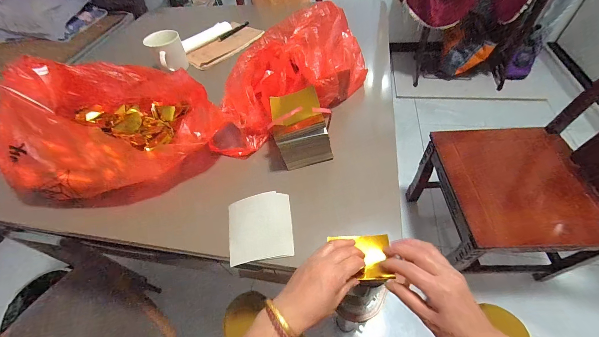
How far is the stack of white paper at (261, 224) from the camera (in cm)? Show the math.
Opposite edges: (261, 193), (261, 260)
Real span ≈ 11.0 cm
Span in pixels = 260 - 193 = 67 px
Focal length ≈ 250 px
Depth = focal length * real span / span in pixels = 250 * 11.0 / 67 = 41.0 cm
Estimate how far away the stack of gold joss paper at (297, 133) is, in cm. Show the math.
Opposite edges: (292, 93), (311, 165)
Real span ≈ 13.5 cm
Span in pixels = sqrt((311 - 292)^2 + (165 - 93)^2) = 74 px
Depth = focal length * real span / span in pixels = 250 * 13.5 / 74 = 45.6 cm
